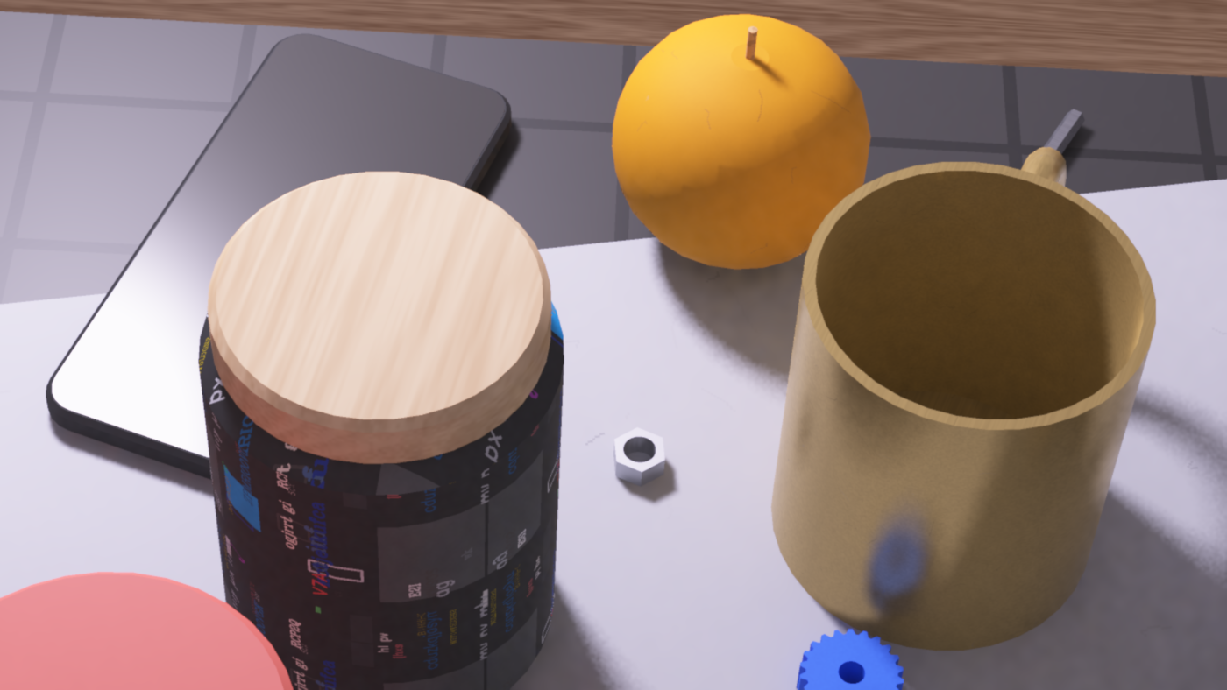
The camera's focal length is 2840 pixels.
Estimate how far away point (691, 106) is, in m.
0.756
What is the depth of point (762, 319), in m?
0.789
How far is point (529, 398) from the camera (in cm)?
63.0
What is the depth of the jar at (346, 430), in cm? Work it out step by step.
Real size: about 8.0 cm
Opposite edges: (206, 430), (561, 430)
Apparent size = 561 - 206 = 355 px
Distance = focal length * real size / apparent size = 2840 * 8.0 / 355 = 64.0 cm
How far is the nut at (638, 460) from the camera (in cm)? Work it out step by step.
Real size: about 1.6 cm
Opposite edges: (636, 428), (641, 485)
Apparent size = sqrt((641 - 636)^2 + (485 - 428)^2) = 57 px
Distance = focal length * real size / apparent size = 2840 * 1.6 / 57 = 79.7 cm
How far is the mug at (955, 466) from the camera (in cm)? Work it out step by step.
Real size: about 12.4 cm
Opposite edges: (930, 649), (998, 165)
Apparent size = sqrt((998 - 930)^2 + (649 - 165)^2) = 489 px
Distance = focal length * real size / apparent size = 2840 * 12.4 / 489 = 72.0 cm
